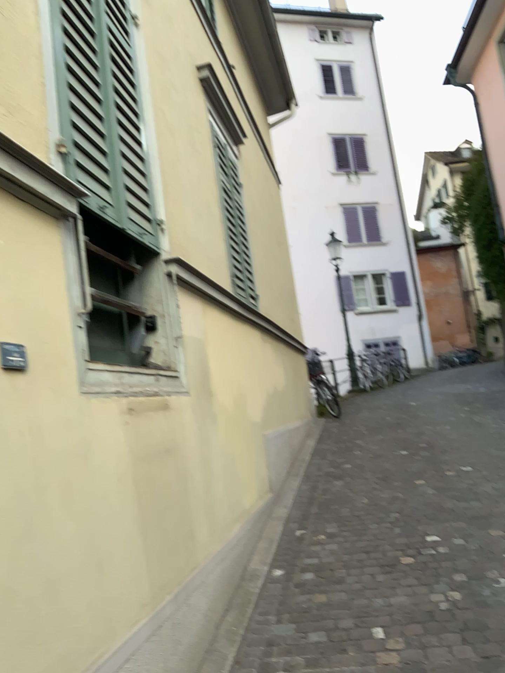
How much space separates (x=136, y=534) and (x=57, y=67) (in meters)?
1.90

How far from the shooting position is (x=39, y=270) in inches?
74.7

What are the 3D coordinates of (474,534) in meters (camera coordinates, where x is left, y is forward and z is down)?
(-1.46, 3.72, 1.30)

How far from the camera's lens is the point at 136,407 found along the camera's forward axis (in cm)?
246

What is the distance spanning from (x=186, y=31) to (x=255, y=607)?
4385 millimetres

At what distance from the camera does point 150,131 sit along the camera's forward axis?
3.30 m

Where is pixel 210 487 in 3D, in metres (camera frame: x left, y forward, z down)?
(0.24, 3.28, 0.87)

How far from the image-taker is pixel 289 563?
12.0 ft

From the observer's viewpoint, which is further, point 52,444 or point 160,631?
point 160,631

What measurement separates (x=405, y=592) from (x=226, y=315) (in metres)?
2.32

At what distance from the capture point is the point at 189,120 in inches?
170

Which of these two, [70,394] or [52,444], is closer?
[52,444]

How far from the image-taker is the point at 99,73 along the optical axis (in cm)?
275

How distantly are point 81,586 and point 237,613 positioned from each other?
61.6 inches

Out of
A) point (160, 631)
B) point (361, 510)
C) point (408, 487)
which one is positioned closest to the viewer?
point (160, 631)

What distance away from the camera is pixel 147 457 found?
2.45 meters

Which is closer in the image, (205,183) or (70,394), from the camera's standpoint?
(70,394)

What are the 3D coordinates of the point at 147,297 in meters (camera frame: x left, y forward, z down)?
(0.58, 3.14, -0.22)

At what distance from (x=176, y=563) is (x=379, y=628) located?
3.48 feet

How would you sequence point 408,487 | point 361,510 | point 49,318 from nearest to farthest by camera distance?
point 49,318
point 361,510
point 408,487

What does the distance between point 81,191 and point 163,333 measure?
100 cm

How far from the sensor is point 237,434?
410cm

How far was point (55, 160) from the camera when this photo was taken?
2109 millimetres
